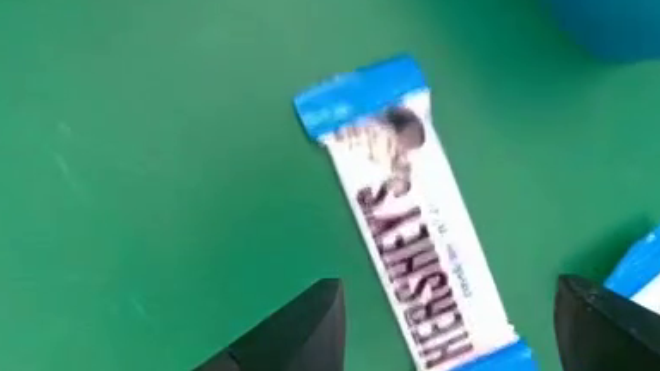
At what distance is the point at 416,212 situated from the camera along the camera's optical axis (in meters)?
0.142

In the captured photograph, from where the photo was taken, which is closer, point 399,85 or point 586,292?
point 586,292

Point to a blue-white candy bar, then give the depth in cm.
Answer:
(420, 279), 14.3 cm

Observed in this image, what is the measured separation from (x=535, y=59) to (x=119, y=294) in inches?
5.00

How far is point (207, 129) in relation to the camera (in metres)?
0.145

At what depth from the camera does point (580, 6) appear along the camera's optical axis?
140mm

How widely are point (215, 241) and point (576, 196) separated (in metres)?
0.101

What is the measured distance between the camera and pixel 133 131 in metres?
0.143

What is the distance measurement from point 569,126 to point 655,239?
41 mm

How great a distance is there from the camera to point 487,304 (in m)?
0.144

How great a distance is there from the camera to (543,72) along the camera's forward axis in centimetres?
15.4

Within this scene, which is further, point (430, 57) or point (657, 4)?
point (430, 57)

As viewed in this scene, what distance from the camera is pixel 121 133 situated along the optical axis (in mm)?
143

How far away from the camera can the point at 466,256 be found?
14.3 centimetres

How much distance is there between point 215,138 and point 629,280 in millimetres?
119

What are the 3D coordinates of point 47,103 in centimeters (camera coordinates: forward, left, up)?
(14.1, 6.7, 1.9)

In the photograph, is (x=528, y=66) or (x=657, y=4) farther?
(x=528, y=66)

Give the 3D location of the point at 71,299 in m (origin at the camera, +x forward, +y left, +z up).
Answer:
(0.141, 0.062, -0.028)
